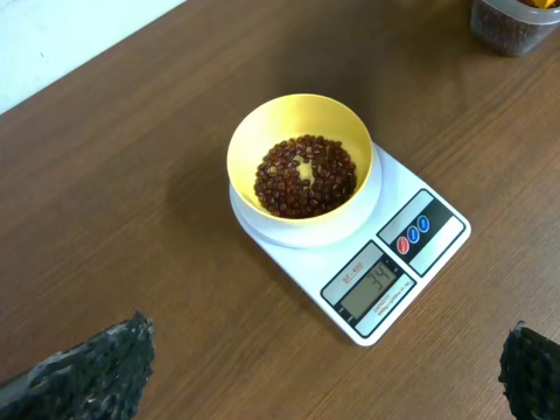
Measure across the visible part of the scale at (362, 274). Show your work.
Physical span ≈ 15.1 cm
Edge pixels: (290, 276), (402, 164)
Span in pixels = √((402 - 290)² + (276 - 164)²) = 158 px
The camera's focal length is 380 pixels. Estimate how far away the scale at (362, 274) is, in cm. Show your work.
Depth = focal length × physical span / span in pixels = 380 × 15.1 / 158 = 36.3 cm
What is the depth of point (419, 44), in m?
0.47
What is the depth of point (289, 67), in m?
0.46
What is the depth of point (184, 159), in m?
0.41
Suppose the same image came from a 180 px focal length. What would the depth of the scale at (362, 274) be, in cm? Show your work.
Depth = focal length × physical span / span in pixels = 180 × 15.1 / 158 = 17.2 cm
